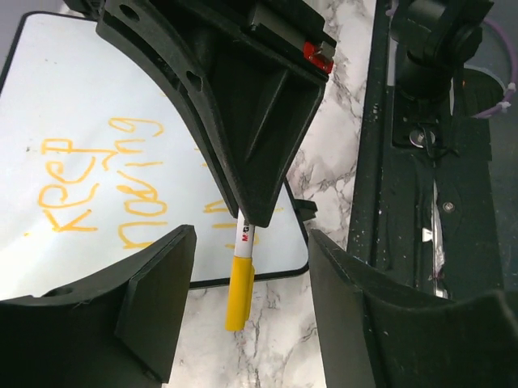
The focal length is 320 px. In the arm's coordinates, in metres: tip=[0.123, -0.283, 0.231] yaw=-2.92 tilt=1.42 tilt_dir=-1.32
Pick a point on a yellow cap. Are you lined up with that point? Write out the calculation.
Yellow cap: pixel (241, 276)
Spot straight below the gripper: (291, 320)
Offset right in the image ≈ -0.010 m
Offset up in the image ≈ -0.008 m, after correcting for the viewing angle (in raw pixels, the point is above the landing spot)
Image right, in the arm's axes = (cos(yaw), sin(yaw)) = (cos(-2.92), sin(-2.92)) = (-0.976, -0.220)
Image up, in the arm's axes = (-sin(yaw), cos(yaw)) = (0.220, -0.976)
Move = offset right × image right + offset up × image up = -0.010 × (-0.976, -0.220) + (-0.008) × (0.220, -0.976) = (0.008, 0.010) m
Target = tip + move = (0.123, -0.283) + (0.008, 0.010) = (0.131, -0.273) m
Distance to move = √(0.008² + 0.010²) = 0.013 m
Lined up (within 0.02 m)? 0.013 < 0.02, so yes
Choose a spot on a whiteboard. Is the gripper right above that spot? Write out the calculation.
Whiteboard: pixel (105, 171)
Spot straight below the gripper: (291, 320)
Offset right in the image ≈ -0.162 m
Offset up in the image ≈ 0.118 m
Image right, in the arm's axes = (cos(yaw), sin(yaw)) = (cos(-2.92), sin(-2.92)) = (-0.976, -0.220)
Image up, in the arm's axes = (-sin(yaw), cos(yaw)) = (0.220, -0.976)
Move = offset right × image right + offset up × image up = -0.162 × (-0.976, -0.220) + 0.118 × (0.220, -0.976) = (0.184, -0.080) m
Target = tip + move = (0.123, -0.283) + (0.184, -0.080) = (0.307, -0.363) m
Distance to move = √(0.184² + (-0.080)²) = 0.201 m
Lined up (within 0.02 m)? 0.201 ≥ 0.02, so no
